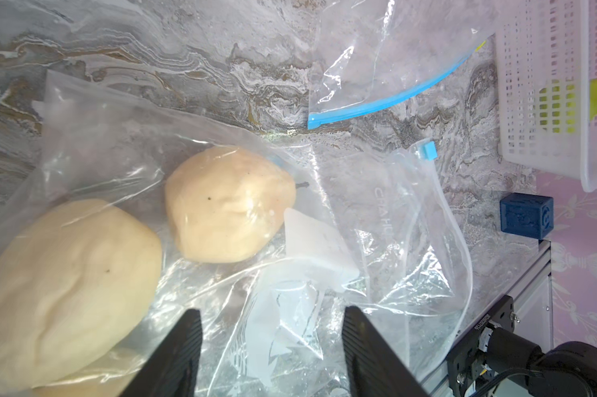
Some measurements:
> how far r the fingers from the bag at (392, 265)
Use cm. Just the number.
28.8
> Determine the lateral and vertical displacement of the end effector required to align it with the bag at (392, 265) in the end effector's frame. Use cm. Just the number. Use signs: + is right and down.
(14.7, 16.5)
